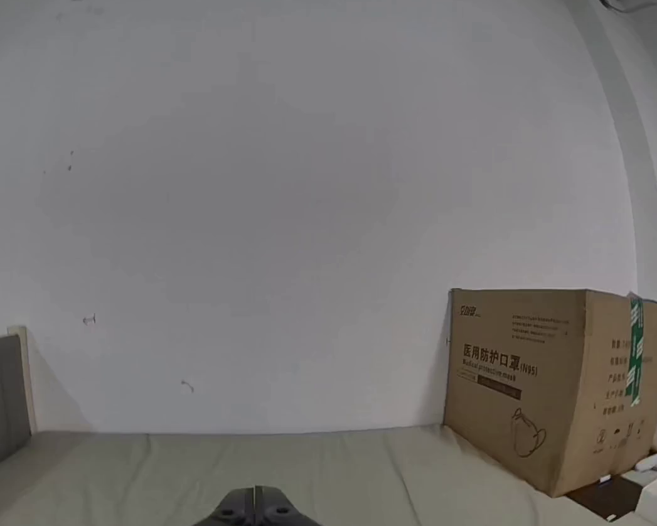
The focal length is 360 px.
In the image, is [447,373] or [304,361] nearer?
[304,361]

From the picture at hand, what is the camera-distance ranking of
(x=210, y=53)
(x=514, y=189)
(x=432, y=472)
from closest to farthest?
(x=432, y=472)
(x=210, y=53)
(x=514, y=189)

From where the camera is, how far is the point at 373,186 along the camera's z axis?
4.111 feet

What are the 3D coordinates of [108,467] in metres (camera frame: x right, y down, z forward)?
(-0.557, 0.513, 0.685)

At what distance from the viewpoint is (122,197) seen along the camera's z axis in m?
1.043

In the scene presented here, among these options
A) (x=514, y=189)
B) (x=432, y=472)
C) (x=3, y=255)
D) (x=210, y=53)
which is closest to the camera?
(x=432, y=472)

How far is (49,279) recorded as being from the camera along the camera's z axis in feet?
3.111

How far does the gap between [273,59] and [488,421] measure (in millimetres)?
1429

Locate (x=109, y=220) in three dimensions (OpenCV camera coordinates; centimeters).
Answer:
(-70.1, -17.3, 102.5)

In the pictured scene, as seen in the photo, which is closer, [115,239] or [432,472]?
[432,472]

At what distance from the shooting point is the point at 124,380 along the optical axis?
978 millimetres

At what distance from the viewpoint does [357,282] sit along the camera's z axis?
1207 millimetres

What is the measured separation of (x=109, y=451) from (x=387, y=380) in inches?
37.18

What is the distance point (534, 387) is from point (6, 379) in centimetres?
152.9

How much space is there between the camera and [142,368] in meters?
0.999

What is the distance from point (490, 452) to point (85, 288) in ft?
4.606

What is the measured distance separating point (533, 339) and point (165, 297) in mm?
1089

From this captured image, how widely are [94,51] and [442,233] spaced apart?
1.495 m

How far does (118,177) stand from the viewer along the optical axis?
1.046 meters

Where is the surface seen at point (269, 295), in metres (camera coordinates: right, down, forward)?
(-0.187, 0.104, 1.129)

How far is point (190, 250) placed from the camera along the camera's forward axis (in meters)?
1.082

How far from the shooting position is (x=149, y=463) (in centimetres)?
74.3
